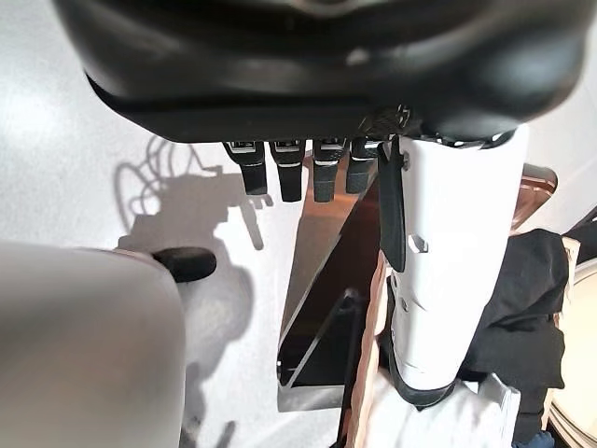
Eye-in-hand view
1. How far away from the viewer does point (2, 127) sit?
Point (2, 127) sits about 16.8 in away.
